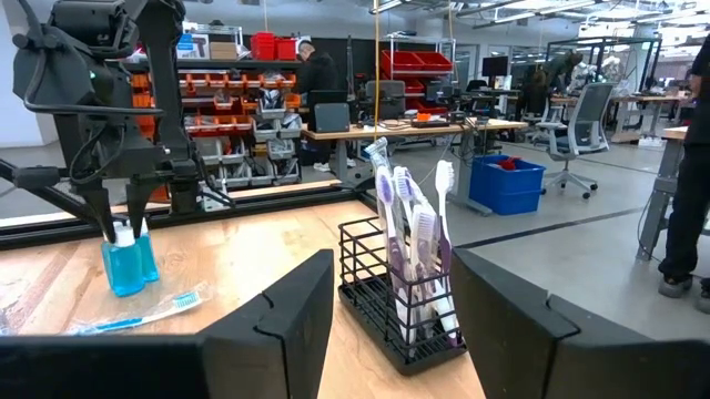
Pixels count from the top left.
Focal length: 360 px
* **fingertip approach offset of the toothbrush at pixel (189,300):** 11.0 inches
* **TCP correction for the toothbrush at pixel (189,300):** left: 8.7 inches, down: 8.6 inches
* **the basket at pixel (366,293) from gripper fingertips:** 13.8 inches
